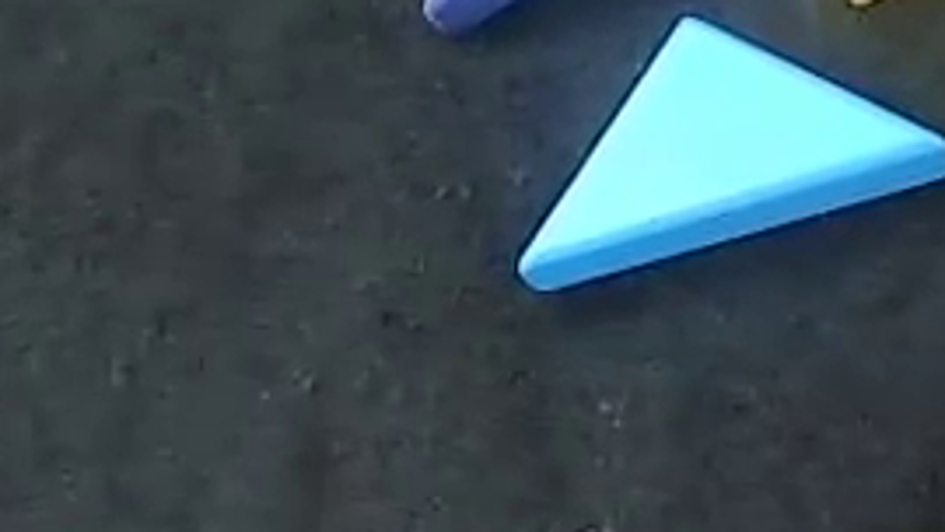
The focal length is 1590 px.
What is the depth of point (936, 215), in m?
0.171
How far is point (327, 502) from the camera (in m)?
0.179
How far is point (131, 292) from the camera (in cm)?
19.5
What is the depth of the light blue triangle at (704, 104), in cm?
18.2
